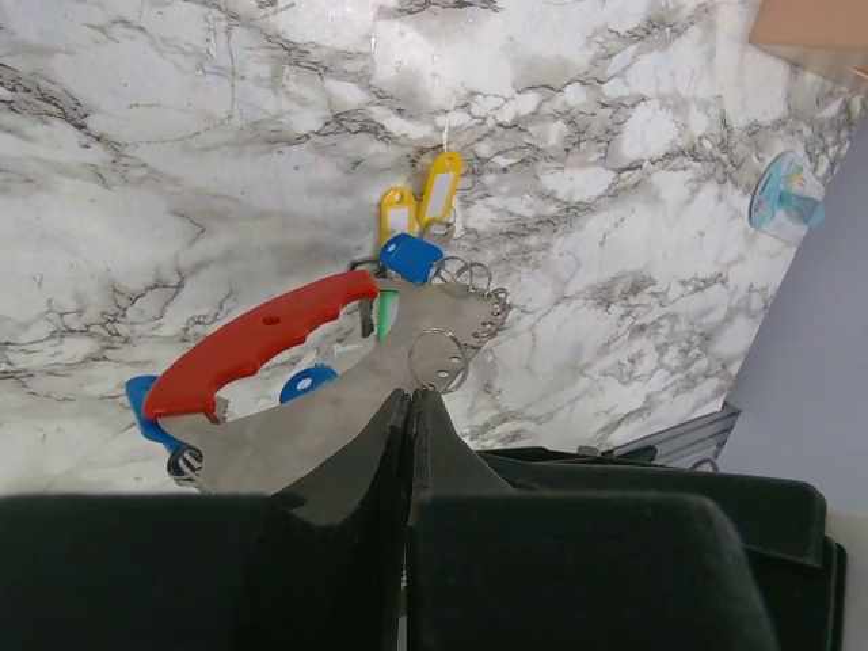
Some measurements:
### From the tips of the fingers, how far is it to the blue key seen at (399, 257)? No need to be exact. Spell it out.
Fourteen centimetres

